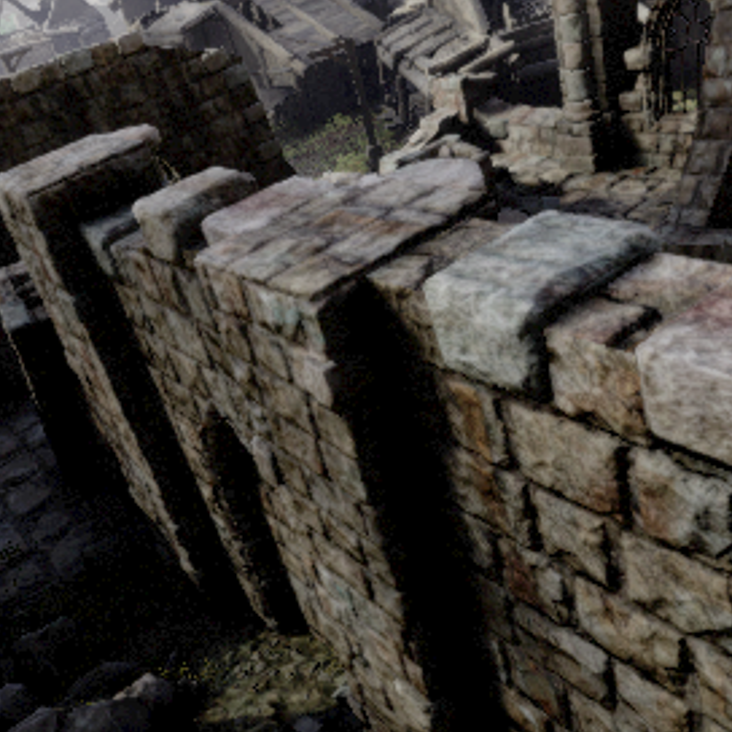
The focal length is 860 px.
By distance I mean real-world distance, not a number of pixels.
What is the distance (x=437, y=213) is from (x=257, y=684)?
20.6 feet

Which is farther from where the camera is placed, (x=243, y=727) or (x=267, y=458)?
(x=243, y=727)

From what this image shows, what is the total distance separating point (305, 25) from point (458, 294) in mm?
38970

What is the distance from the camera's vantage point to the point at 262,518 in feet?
29.3

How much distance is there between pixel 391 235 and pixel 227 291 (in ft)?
3.44

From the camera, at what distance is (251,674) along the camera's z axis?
30.5ft

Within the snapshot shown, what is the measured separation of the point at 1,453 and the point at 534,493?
14287 millimetres

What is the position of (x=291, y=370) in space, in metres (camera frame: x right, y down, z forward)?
(-0.43, 0.02, 4.79)

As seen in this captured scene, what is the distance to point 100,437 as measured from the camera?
1239cm

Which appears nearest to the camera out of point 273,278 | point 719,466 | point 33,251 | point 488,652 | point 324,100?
point 719,466

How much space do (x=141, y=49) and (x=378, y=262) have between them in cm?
1586

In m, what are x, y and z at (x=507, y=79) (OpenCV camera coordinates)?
(4.75, -9.83, 29.92)

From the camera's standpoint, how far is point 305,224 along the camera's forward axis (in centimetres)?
509

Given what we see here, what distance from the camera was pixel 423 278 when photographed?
419cm

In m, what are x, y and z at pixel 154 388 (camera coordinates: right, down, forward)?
(-2.20, 0.23, 8.74)

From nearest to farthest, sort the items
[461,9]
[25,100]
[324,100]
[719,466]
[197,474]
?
1. [719,466]
2. [197,474]
3. [25,100]
4. [461,9]
5. [324,100]

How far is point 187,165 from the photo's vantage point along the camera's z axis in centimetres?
1957

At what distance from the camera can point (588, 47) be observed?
64.8 feet

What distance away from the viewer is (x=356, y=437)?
4.65m

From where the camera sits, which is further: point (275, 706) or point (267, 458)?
point (275, 706)

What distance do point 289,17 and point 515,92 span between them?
1627cm

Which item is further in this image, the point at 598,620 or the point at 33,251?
the point at 33,251

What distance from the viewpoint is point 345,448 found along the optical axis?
473 cm
